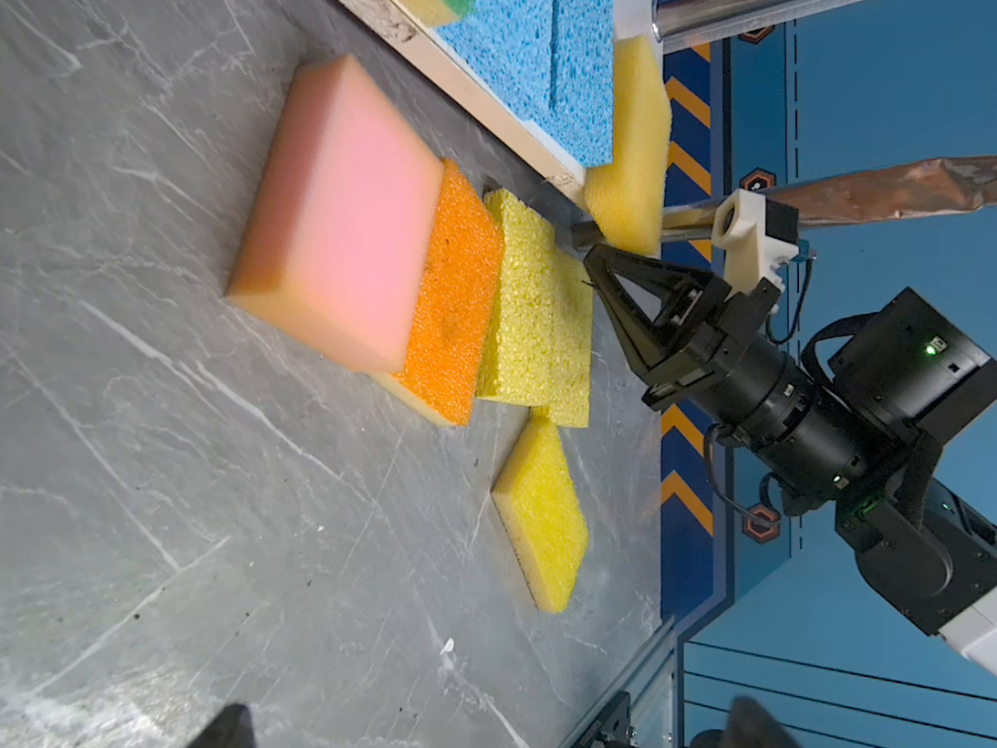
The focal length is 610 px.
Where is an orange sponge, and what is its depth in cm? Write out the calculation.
Position in the image: (438, 379)
Opposite edges: (417, 411), (484, 205)
Size in pixels = √((484 − 417)² + (411 − 205)²) = 217 px
Physical size ≈ 11.6 cm
Distance = focal length × physical size ÷ size in pixels = 610 × 11.6 ÷ 217 = 32.6 cm
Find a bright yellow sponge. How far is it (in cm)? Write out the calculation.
Position in the image: (517, 348)
Opposite edges: (514, 403), (523, 203)
Size in pixels = √((523 − 514)² + (403 − 203)²) = 200 px
Physical size ≈ 12.2 cm
Distance = focal length × physical size ÷ size in pixels = 610 × 12.2 ÷ 200 = 37.2 cm
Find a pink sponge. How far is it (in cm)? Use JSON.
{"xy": [328, 265], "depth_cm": 22.8}
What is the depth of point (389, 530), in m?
0.31
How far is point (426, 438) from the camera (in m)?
0.33
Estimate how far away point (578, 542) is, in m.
0.47
